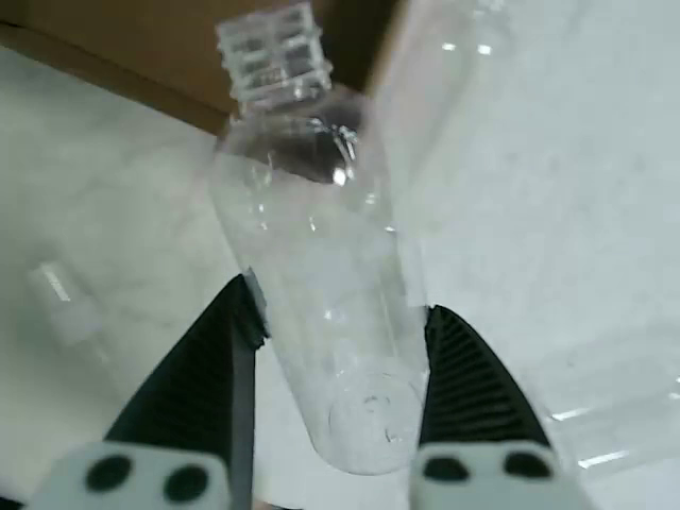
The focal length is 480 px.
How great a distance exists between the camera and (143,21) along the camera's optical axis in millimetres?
211

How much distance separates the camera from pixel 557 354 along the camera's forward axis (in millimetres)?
259

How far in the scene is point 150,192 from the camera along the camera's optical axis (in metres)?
0.23

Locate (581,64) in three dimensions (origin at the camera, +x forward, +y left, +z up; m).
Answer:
(0.225, -0.109, 0.089)

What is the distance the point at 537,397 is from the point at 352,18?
218mm

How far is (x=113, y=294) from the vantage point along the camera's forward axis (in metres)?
0.24

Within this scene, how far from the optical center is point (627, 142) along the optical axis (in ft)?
0.77

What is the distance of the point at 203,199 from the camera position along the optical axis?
9.18 inches

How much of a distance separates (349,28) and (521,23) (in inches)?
3.07

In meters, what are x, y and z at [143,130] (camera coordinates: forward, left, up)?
(0.224, 0.095, 0.058)

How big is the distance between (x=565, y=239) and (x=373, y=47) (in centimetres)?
13.4

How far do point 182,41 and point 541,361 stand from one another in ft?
0.79

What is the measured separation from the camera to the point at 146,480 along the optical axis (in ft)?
0.23

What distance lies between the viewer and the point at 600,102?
23.0 centimetres
